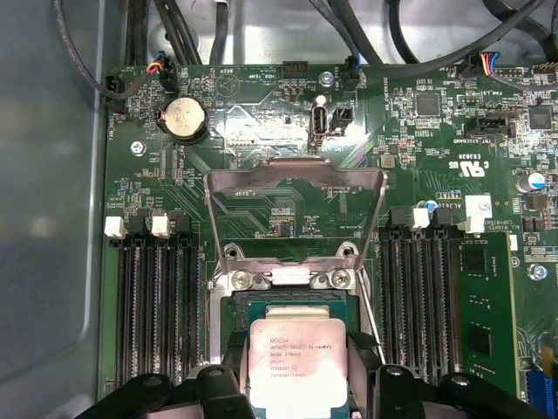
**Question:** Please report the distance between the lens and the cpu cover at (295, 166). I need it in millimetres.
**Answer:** I'd say 170mm.

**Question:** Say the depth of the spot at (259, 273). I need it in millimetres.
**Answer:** Close to 161mm.

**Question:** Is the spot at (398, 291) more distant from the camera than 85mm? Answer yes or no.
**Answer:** yes

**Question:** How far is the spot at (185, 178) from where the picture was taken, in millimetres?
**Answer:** Depth: 170mm.

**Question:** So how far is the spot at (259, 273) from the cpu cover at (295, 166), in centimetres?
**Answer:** Looks like 5.5cm.

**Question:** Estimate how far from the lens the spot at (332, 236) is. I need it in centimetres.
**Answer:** 16.8cm or so.

